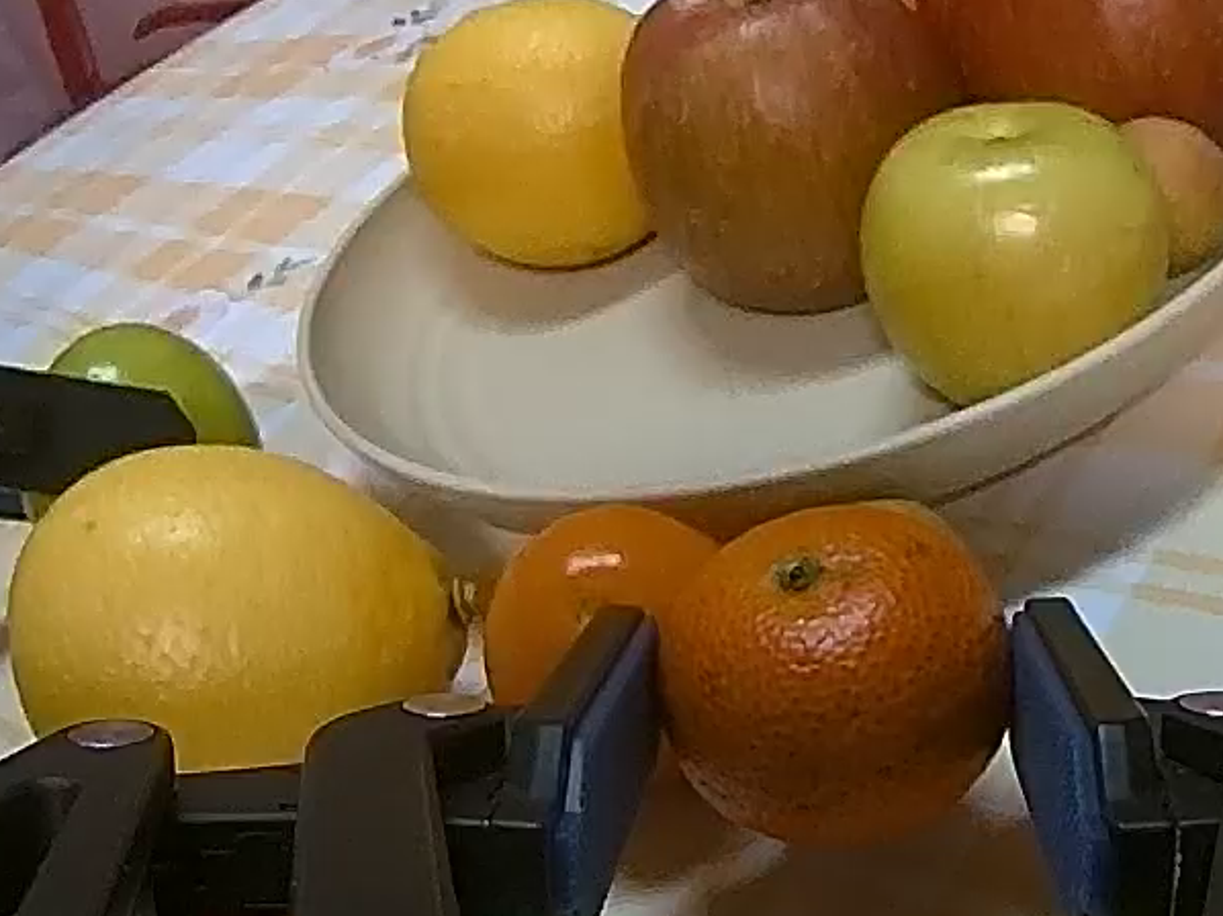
After turning the image a quarter turn clockwise, would the large yellow lemon located at [230, 618] sit above or below the yellow-green apple located at [1011, 250]? Answer: Above
To get the yellow citrus fruit located at [528, 125] sliding away from the small tan fruit located at [1185, 182], which side of it do I hit, right or left, camera view? Answer: Right
Moving your eyes downward from the top of the picture, which do you hit first: the large yellow lemon located at [230, 618] or the small tan fruit located at [1185, 182]? Answer: The small tan fruit
From the camera's view, would pushing the yellow citrus fruit located at [528, 125] on its right side make it slide toward the yellow-green apple located at [1011, 250]? Answer: No
If this photo were turned upside down, which would then appear lower in it: the yellow-green apple located at [1011, 250] or the mandarin located at [837, 671]? Answer: The yellow-green apple
Once the picture is rotated 180 degrees, which would have the smaller top-origin y pixel value, the yellow-green apple located at [1011, 250] or the large yellow lemon located at [230, 618]? Answer: The large yellow lemon
